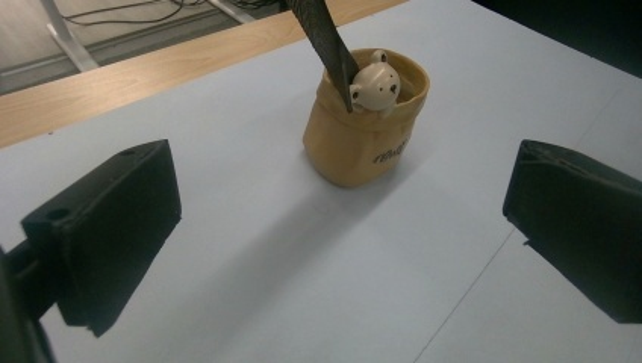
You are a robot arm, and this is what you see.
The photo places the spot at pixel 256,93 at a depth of 321 mm.
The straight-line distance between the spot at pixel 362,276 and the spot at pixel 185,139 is 178 mm.
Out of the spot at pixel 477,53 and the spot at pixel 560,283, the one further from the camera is the spot at pixel 477,53.
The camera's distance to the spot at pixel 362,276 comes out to 217 mm.
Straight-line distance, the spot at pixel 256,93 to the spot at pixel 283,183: 115 mm.
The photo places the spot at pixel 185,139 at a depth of 271 mm.
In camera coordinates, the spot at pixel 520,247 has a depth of 246 mm.
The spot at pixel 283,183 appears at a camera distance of 256 mm.
